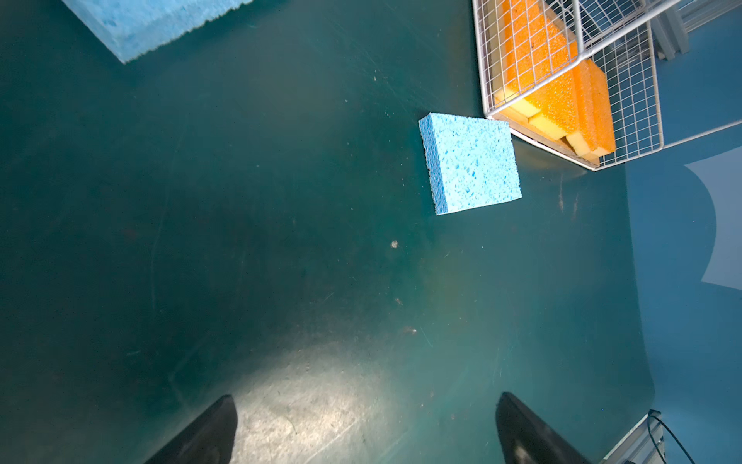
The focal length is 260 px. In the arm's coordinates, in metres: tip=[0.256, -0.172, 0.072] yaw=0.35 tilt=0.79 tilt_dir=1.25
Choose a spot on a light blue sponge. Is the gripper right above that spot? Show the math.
Light blue sponge: pixel (135, 26)
Where the gripper would land: (303, 363)
Offset right in the picture ≈ -0.081 m
Offset up in the picture ≈ 0.140 m
Picture right, in the arm's axes = (cos(yaw), sin(yaw)) = (cos(0.35), sin(0.35)) = (0.939, 0.343)
Picture up, in the arm's axes = (-sin(yaw), cos(yaw)) = (-0.343, 0.939)
Move = offset right · picture right + offset up · picture up = -0.081 · (0.939, 0.343) + 0.140 · (-0.343, 0.939) = (-0.124, 0.104) m
Goal = tip + move = (0.256, -0.172) + (-0.124, 0.104) = (0.132, -0.068) m
Length of the move = √((-0.124)² + 0.104²) = 0.162 m
Lined up (within 0.02 m)? 0.162 ≥ 0.02, so no
